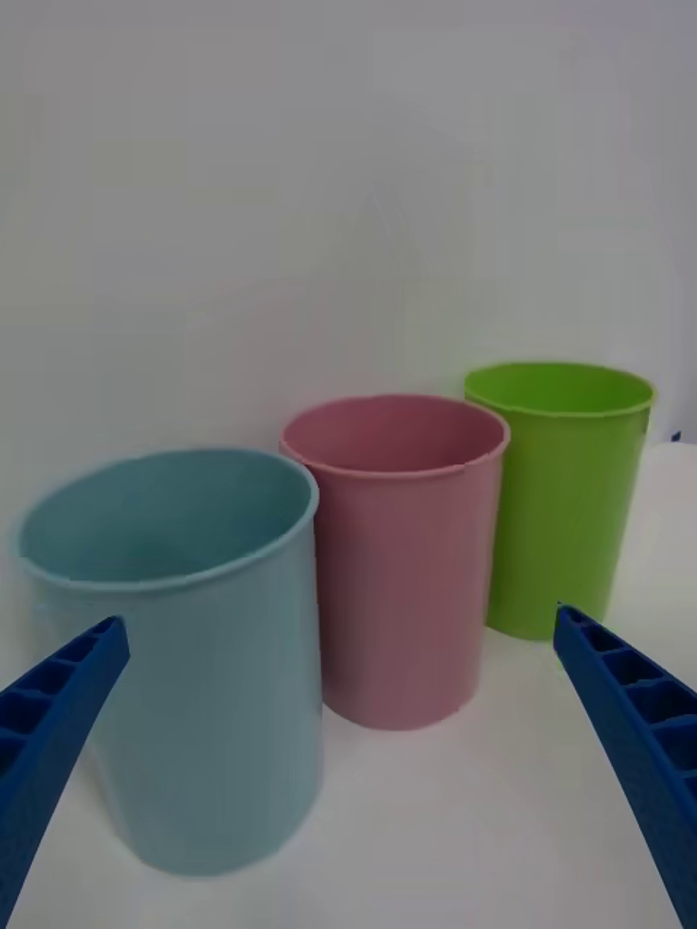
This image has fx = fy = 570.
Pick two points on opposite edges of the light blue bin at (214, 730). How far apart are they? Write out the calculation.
Real size ~ 25.5 cm
Edges: (144, 458), (285, 837)
Size in the image = sqrt((285 - 144)**2 + (837 - 458)**2) = 404 px
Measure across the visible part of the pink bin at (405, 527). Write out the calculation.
Real size ~ 26.1 cm
Edges: (358, 722), (400, 395)
Size in the image = sqrt((400 - 358)**2 + (722 - 395)**2) = 330 px
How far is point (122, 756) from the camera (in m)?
0.299
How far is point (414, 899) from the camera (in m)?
0.326
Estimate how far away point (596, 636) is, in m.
0.128
